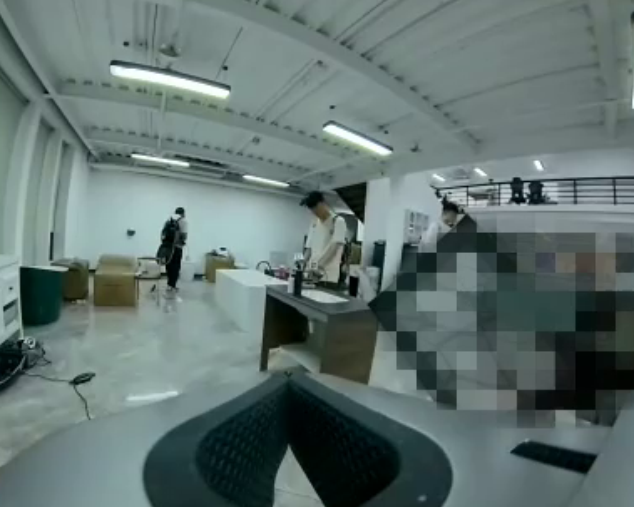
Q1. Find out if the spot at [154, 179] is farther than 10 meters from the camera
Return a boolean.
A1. False

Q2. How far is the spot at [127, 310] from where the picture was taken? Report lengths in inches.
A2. 115.3

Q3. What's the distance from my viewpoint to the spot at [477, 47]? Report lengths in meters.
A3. 1.689

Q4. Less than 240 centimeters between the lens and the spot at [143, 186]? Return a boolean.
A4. False

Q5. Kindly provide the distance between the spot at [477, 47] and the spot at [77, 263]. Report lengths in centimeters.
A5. 544.0

